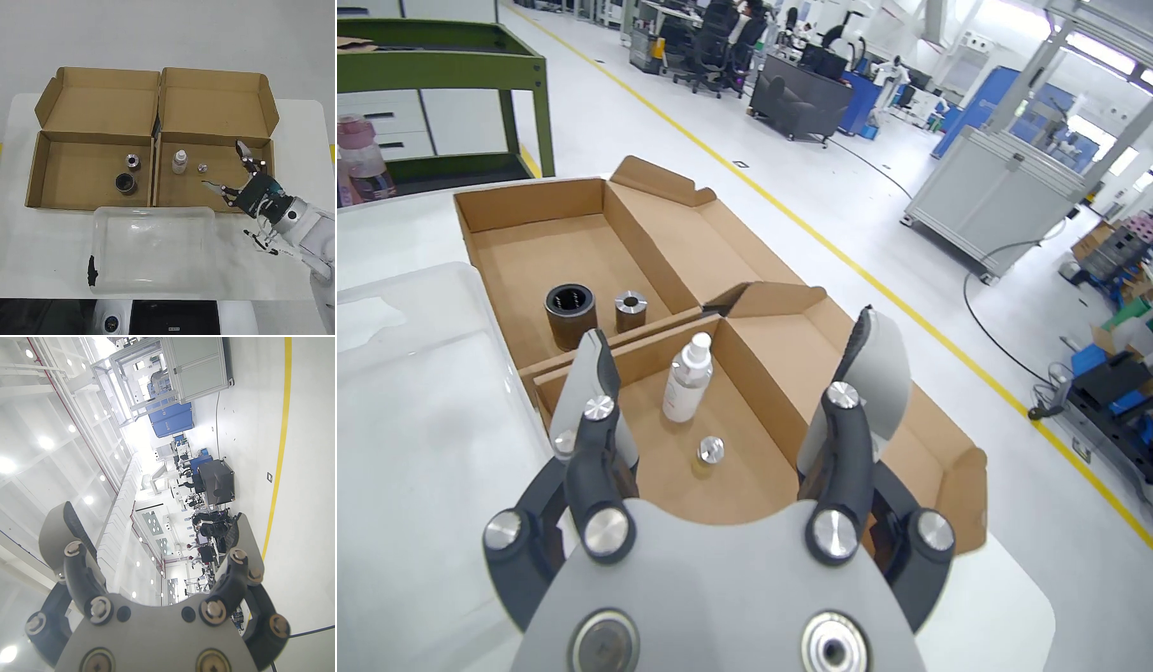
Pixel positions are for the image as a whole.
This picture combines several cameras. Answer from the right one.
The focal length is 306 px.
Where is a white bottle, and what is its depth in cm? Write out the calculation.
Location: (687, 382)
Opposite edges: (670, 372), (709, 382)
Apparent size = √((709 − 670)² + (382 − 372)²) = 40 px
Real size ≈ 3.9 cm
Distance from the camera = focal length × real size / apparent size = 306 × 3.9 / 40 = 29.8 cm
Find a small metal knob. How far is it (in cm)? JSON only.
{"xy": [710, 449], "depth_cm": 29.3}
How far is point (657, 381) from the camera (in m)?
0.377
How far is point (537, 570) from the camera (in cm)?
6.1
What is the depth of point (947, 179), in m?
2.312
